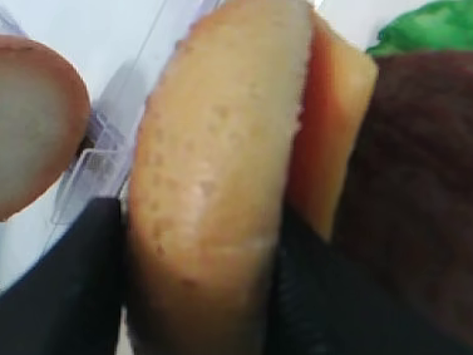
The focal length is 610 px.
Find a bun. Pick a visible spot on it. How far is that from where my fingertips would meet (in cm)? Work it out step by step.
Where the fingertips would meet: at (187, 237), depth ≈ 12.2 cm
Bun: at (217, 207), depth ≈ 8.9 cm
Forward = object depth − fingertip depth = 8.9 − 12.2 = -3.3 cm
Right of the fingertips ≈ 0.5 cm
Down from the fingertips ≈ -1.1 cm
Distance = √(forward² + right² + down²) = √((-3.3)² + 0.5² + (-1.1)²) = 3.5 cm
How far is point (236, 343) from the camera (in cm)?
9.4
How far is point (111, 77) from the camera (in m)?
0.310
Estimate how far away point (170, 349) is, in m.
0.096
